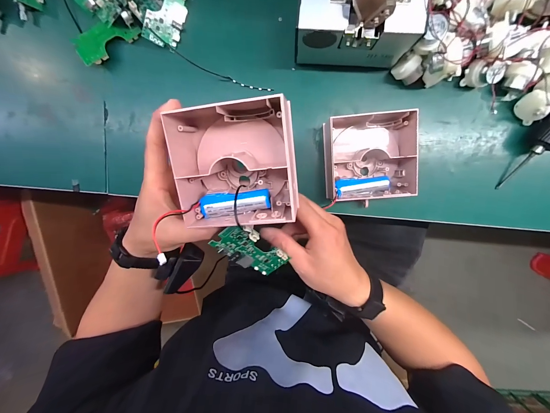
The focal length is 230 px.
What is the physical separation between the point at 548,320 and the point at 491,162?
4.333 feet

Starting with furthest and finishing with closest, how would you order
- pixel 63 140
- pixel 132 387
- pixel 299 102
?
1. pixel 63 140
2. pixel 299 102
3. pixel 132 387

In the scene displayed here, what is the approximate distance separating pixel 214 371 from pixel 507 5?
18.22 inches

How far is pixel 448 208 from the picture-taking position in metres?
0.335

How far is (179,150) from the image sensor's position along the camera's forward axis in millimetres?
207

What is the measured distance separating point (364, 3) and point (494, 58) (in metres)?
0.174

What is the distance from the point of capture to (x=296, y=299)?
1.175 ft

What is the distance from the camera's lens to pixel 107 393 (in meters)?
0.215

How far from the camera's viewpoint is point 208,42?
12.30 inches

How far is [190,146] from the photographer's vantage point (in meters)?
0.225

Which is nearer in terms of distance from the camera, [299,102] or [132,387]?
[132,387]

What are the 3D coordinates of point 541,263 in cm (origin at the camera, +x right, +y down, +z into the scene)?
(121.0, 25.8, 106.7)

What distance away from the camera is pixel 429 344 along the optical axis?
1.034ft

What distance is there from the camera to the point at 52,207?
2.662 feet

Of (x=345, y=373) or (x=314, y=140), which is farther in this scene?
(x=314, y=140)

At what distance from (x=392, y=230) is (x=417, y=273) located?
825mm

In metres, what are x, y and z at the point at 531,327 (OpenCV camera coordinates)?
(1.155, 0.545, 1.057)

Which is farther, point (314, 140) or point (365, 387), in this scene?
point (314, 140)

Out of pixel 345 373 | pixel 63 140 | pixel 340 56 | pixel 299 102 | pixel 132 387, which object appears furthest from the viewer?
pixel 63 140

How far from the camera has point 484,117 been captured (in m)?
0.302

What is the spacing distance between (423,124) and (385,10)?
15.4cm

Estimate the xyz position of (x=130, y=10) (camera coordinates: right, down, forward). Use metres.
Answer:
(-0.180, -0.244, 0.293)

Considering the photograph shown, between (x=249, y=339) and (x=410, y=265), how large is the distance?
0.340 metres
